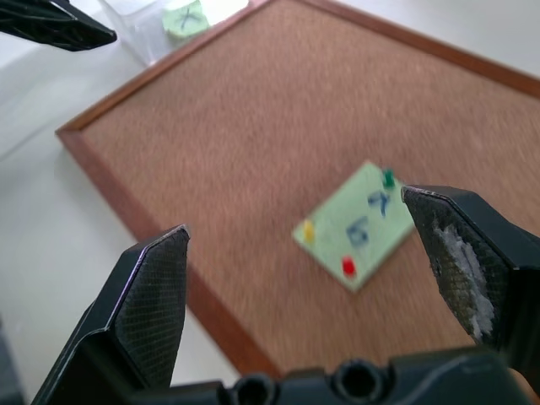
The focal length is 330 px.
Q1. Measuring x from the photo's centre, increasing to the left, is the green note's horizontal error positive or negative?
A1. negative

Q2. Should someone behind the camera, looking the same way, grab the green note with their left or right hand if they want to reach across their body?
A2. left

